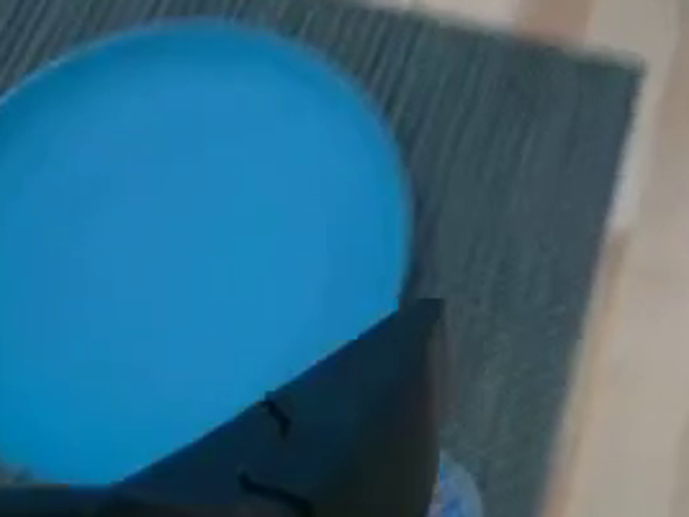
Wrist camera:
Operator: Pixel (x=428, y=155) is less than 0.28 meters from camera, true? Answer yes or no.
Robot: no
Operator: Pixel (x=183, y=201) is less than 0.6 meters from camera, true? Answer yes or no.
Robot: yes
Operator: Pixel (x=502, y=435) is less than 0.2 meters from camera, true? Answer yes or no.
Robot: no
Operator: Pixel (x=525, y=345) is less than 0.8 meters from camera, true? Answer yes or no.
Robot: yes
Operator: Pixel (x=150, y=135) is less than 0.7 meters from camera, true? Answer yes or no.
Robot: yes
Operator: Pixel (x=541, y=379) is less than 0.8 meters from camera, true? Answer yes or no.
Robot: yes
